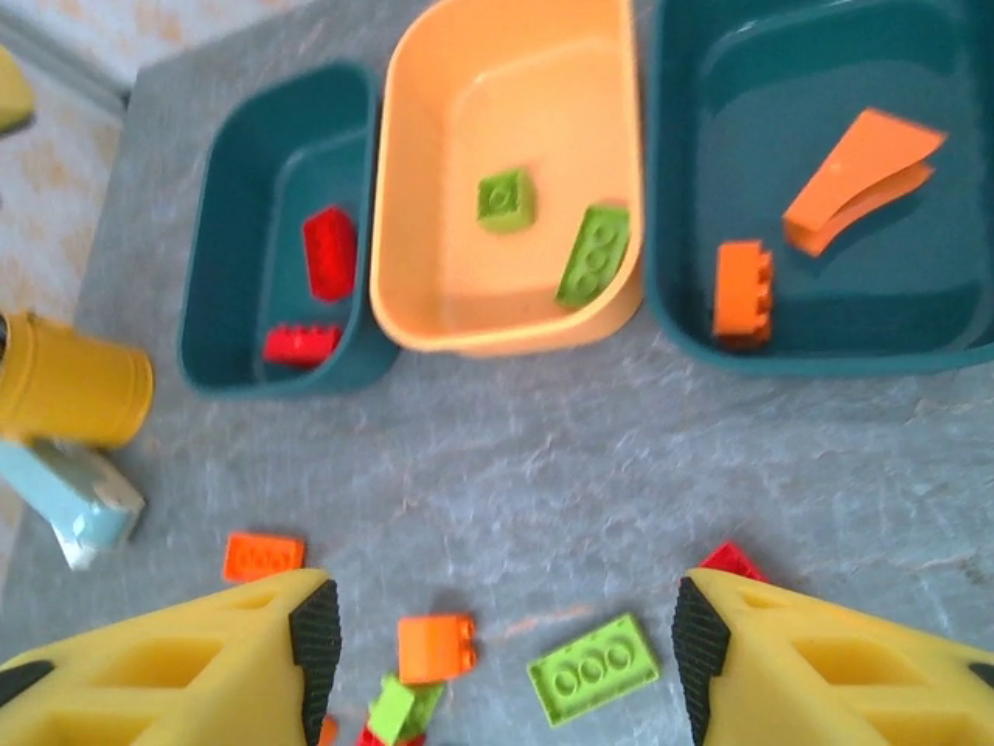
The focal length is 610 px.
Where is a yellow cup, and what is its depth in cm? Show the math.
Pixel: (70, 387)
Edge pixels: (70, 439), (78, 334)
Span in the image = sqrt((78 - 70)^2 + (439 - 334)^2) = 105 px
True span: about 8.7 cm
Distance = focal length * true span / span in the image = 610 * 8.7 / 105 = 50.5 cm
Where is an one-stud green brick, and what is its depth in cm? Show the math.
Pixel: (505, 198)
Edge pixels: (506, 171), (506, 232)
Span in the image = 232 - 171 = 61 px
True span: about 3.9 cm
Distance = focal length * true span / span in the image = 610 * 3.9 / 61 = 39.0 cm
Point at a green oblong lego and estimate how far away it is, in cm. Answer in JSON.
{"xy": [606, 664], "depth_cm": 30.4}
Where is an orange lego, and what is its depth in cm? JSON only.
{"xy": [875, 167], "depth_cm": 28.5}
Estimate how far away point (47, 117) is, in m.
0.68
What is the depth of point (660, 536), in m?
0.32
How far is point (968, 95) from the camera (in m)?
0.30
